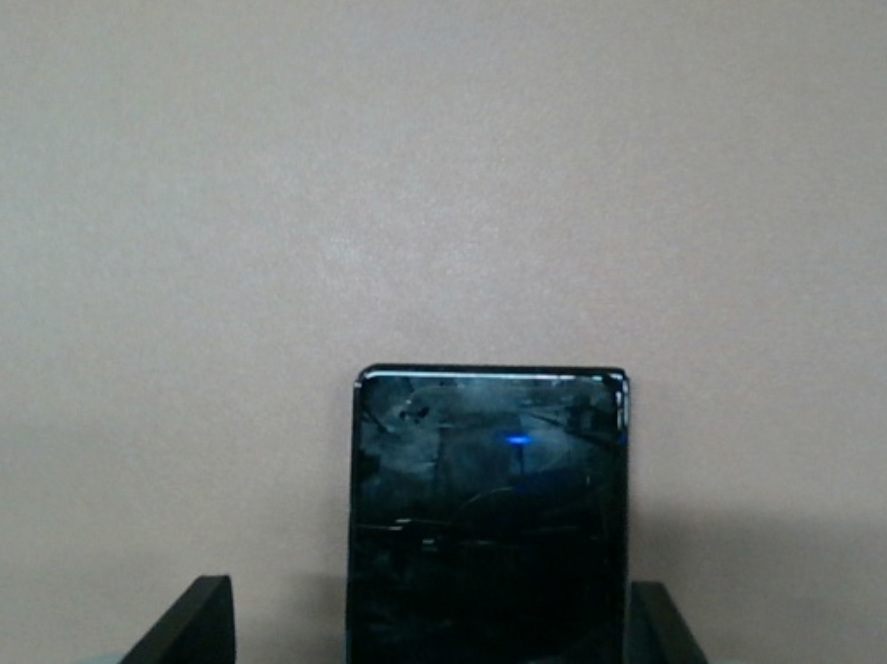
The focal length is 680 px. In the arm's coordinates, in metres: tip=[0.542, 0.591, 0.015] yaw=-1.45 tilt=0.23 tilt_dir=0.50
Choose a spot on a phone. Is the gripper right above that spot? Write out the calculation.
Phone: pixel (487, 532)
Going straight down, the gripper lands at: (441, 590)
Gap right in the image ≈ 0.012 m
Gap up in the image ≈ 0.015 m
Image right, in the arm's axes = (cos(yaw), sin(yaw)) = (cos(-1.45), sin(-1.45)) = (0.121, -0.993)
Image up, in the arm's axes = (-sin(yaw), cos(yaw)) = (0.993, 0.121)
Move = gap right × image right + gap up × image up = 0.012 × (0.121, -0.993) + 0.015 × (0.993, 0.121) = (0.016, -0.010) m
New position = tip + move = (0.542, 0.591) + (0.016, -0.010) = (0.558, 0.581) m
Length of the move = √(0.016² + (-0.010)²) = 0.019 m
Lined up (within 0.02 m)? 0.019 < 0.02, so yes
